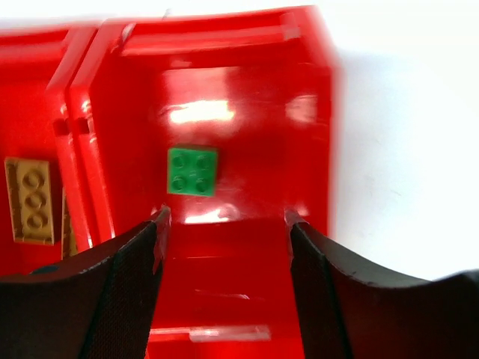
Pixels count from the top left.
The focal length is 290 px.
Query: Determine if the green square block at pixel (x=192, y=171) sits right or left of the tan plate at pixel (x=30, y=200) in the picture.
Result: Right
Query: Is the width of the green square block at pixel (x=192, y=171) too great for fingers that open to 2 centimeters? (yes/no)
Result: Yes
